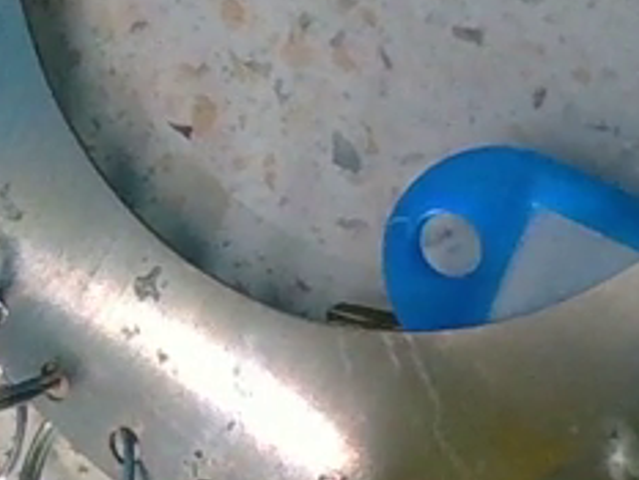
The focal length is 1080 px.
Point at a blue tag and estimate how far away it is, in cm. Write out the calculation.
Position in the image: (514, 259)
Opposite edges: (509, 145), (546, 305)
Size in pixels = √((546 - 509)² + (305 - 145)²) = 164 px
Actual size ≈ 1.5 cm
Distance from the camera = focal length · actual size / size in pixels = 1080 · 1.5 / 164 = 9.9 cm
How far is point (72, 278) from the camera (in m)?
0.122
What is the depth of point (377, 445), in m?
0.106
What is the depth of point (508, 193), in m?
0.099
